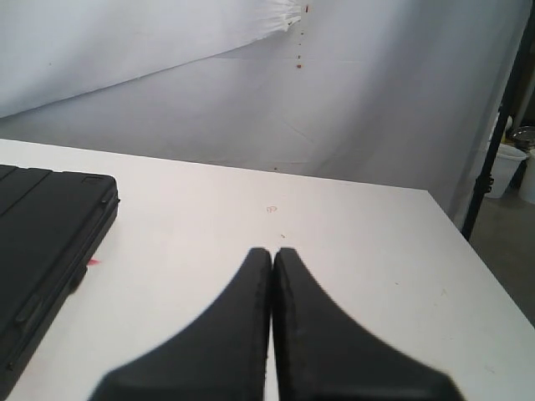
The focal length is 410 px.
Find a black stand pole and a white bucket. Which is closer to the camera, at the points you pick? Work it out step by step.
Black stand pole: pixel (483, 181), depth ~ 98.8 cm
White bucket: pixel (510, 156), depth ~ 249.0 cm
Depths: 98.8 < 249.0
Closer to the camera: black stand pole
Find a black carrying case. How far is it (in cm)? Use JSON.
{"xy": [56, 215], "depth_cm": 41.5}
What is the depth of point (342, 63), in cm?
92.2
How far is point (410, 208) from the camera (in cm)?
66.5
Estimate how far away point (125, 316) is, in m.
0.377
